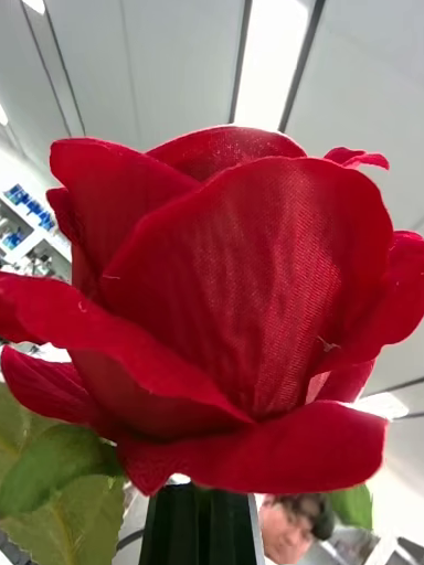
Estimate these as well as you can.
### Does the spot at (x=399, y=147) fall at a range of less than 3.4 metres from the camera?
yes

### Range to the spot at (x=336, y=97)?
2.26 metres

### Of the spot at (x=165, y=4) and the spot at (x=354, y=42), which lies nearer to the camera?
the spot at (x=354, y=42)

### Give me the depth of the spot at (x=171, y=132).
3.57 metres

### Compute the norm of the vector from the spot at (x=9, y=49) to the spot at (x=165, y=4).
2.67 metres

